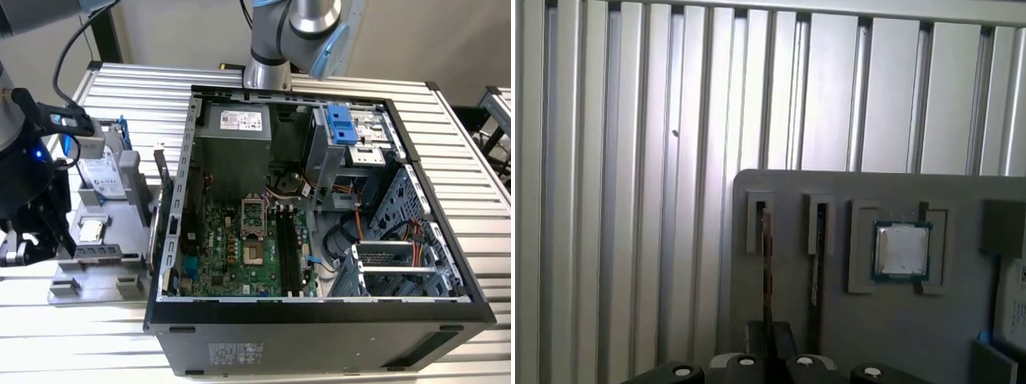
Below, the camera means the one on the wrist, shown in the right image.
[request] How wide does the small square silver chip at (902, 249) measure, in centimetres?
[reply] around 3.5 centimetres
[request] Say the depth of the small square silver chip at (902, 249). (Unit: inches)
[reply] around 9.5 inches
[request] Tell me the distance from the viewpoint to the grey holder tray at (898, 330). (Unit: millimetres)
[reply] around 258 millimetres
